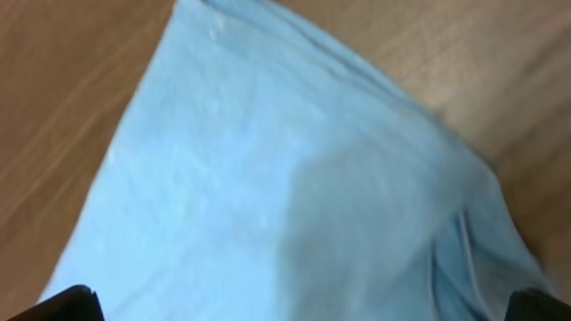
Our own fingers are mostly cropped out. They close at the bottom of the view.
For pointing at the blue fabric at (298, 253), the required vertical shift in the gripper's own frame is down.
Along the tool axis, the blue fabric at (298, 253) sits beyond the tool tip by 8.5 cm.
